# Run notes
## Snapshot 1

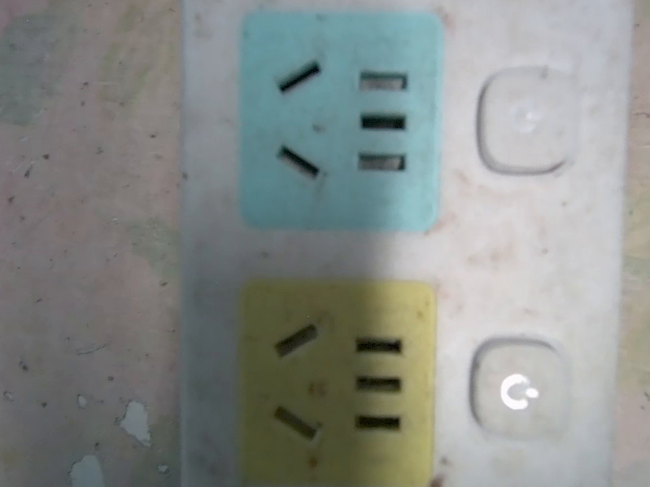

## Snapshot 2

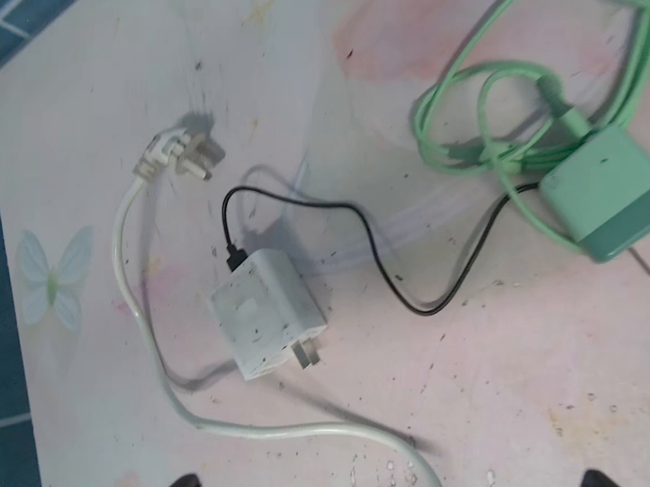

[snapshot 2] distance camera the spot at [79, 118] I'd estimate 15.4 inches.
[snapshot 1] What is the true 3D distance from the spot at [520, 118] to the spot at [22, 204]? Around 7.1 inches, point to point.
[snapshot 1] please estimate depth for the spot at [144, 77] I'd estimate 5.7 inches.
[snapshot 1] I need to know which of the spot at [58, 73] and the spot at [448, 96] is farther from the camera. The spot at [58, 73] is further away.
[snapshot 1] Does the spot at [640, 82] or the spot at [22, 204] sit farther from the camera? Farther: the spot at [22, 204]
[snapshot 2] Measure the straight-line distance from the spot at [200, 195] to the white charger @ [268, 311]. It comes to 4.8 inches.
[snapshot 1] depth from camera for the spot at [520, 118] Depth: 2.3 inches.
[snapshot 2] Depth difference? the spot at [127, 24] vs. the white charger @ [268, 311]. 5.3 inches behind.
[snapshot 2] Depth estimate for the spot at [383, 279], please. Looks like 9.1 inches.
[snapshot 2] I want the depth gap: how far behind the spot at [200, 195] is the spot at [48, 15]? by 5.8 inches
